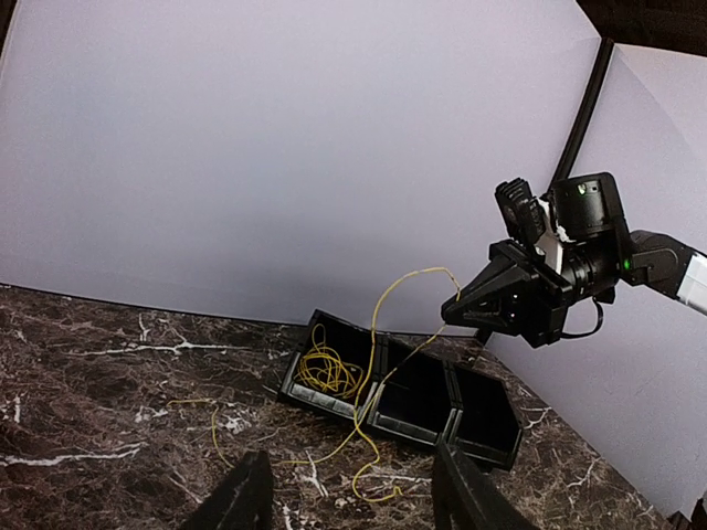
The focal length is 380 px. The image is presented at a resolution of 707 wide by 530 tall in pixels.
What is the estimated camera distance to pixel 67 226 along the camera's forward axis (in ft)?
1.587

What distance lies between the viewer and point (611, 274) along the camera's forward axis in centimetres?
32.1

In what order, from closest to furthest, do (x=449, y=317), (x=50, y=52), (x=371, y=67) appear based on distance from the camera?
(x=449, y=317) → (x=50, y=52) → (x=371, y=67)

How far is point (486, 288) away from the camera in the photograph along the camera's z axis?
31.4cm

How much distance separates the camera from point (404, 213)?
74.3 centimetres

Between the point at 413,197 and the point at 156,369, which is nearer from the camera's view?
the point at 156,369

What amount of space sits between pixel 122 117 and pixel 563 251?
1.927 ft

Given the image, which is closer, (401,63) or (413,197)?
(401,63)

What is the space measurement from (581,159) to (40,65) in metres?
1.168

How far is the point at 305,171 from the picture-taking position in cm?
61.9

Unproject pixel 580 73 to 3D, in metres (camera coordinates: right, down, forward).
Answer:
(0.625, -0.510, 0.776)

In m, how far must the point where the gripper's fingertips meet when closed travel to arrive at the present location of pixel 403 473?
0.424

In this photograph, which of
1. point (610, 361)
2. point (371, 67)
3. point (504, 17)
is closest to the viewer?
point (371, 67)

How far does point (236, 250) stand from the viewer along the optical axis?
630 mm

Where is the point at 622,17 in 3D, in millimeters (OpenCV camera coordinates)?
(2029, -1817, 1811)

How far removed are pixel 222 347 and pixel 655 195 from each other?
95.6cm

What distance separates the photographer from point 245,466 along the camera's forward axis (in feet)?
0.262

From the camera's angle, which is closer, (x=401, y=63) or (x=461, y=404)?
(x=461, y=404)

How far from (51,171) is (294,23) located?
433 millimetres

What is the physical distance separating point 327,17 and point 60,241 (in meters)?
0.554

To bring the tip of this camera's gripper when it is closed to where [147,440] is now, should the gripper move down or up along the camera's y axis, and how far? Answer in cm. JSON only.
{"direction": "down", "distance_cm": 13.7}

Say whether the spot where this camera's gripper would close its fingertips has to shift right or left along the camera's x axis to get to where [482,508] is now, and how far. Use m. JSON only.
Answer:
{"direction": "right", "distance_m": 0.025}

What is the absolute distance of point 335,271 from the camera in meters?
0.734

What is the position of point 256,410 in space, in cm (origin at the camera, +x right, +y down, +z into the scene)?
(-11.5, 18.9, 46.6)

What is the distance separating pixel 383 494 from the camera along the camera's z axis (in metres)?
0.403

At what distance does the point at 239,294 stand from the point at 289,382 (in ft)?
0.811

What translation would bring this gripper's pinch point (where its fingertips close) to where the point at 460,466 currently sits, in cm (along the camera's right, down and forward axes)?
(2.5, -0.7, -1.5)
